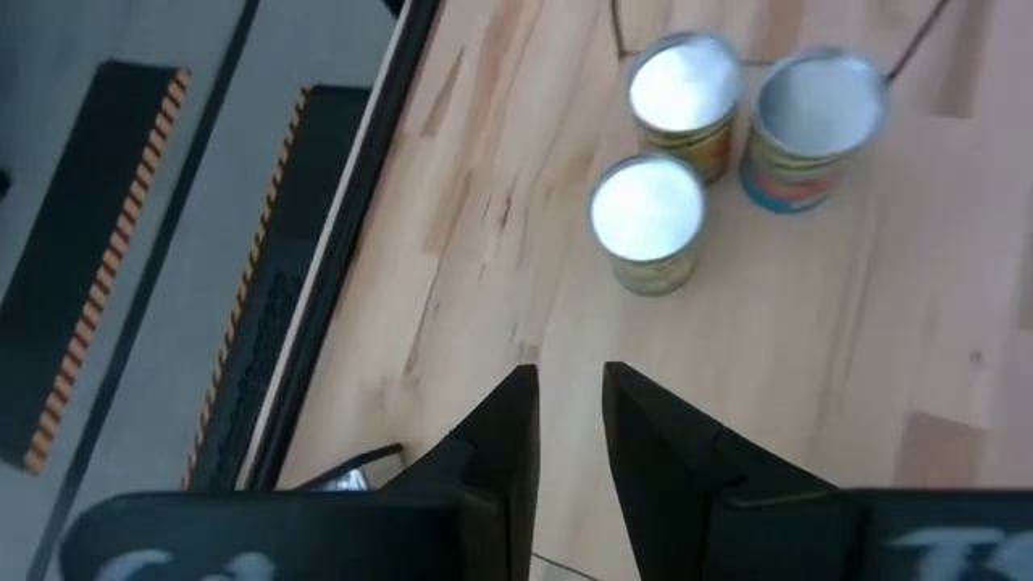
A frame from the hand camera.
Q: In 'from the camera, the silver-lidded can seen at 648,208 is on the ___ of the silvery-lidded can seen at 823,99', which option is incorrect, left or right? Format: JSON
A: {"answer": "right"}
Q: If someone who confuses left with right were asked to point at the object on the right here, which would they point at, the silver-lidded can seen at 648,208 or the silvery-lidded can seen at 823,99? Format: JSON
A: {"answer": "the silver-lidded can"}
